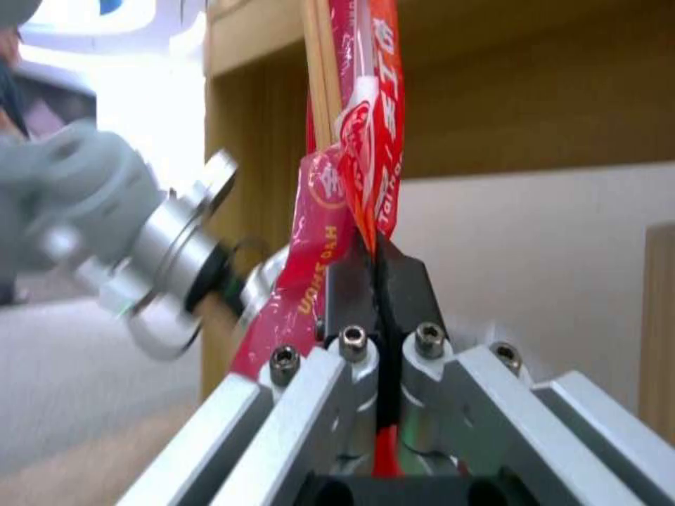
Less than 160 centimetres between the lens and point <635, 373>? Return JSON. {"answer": true}
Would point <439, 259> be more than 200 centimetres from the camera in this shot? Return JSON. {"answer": false}
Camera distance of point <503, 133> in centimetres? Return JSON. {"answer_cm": 66.7}
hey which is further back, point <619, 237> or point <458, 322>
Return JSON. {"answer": "point <458, 322>"}
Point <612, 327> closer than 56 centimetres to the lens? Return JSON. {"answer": false}
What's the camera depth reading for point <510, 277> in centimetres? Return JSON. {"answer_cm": 95.5}
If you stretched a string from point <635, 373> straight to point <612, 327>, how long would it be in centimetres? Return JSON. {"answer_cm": 8.9}
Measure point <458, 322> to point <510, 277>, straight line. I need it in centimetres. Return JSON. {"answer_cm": 18.4}
